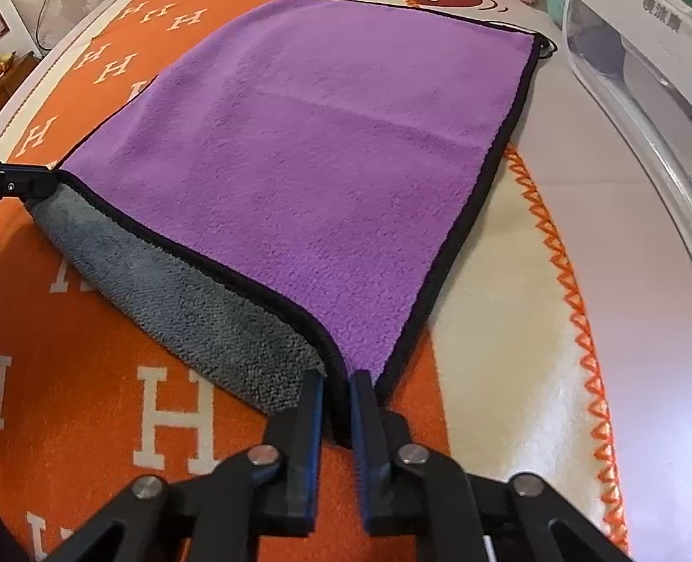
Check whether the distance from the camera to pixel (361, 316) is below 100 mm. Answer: no
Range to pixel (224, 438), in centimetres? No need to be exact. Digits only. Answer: 13
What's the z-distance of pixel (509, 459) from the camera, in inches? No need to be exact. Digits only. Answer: 5
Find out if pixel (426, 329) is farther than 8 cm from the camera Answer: yes
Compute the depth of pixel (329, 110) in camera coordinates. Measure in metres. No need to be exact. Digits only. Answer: 0.21
